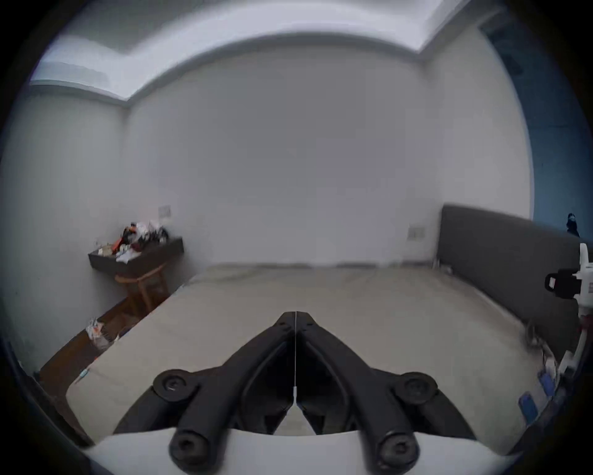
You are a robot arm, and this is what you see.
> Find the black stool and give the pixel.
Black stool not visible.
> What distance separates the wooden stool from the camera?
35.1 in.
